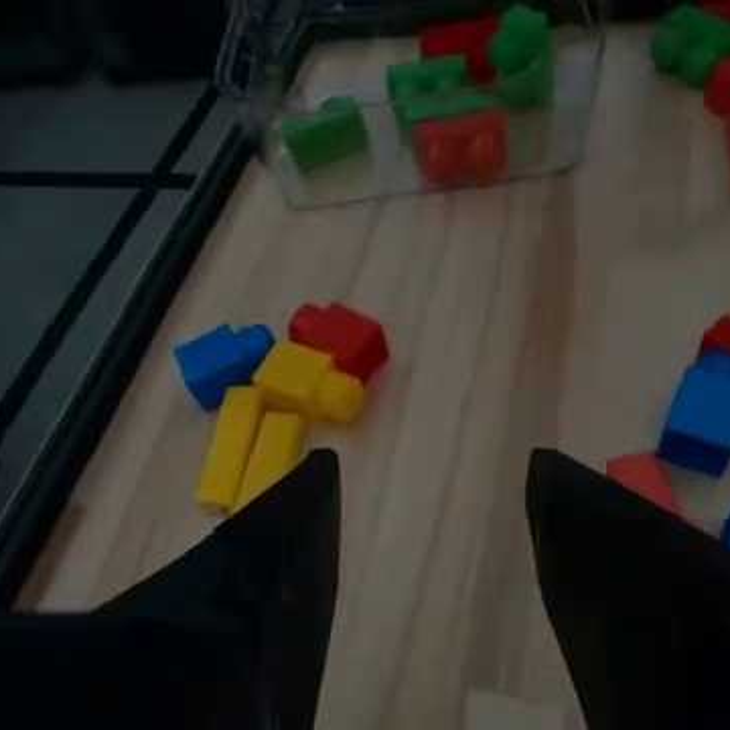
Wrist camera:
Question: Would the claim 'the blue brick @ (714, 394) sits to the left of the green block @ (323, 134) from the camera's view' be accurate?
Answer: no

Question: If the gripper moved sideways into the blue brick @ (714, 394), which side of the gripper, left or right, would trail behind the contact, as the camera sees it?
Answer: left

Question: If the green block @ (323, 134) and the blue brick @ (714, 394) swapped places, would the green block @ (323, 134) end up farther from the camera than it is now?
Answer: no

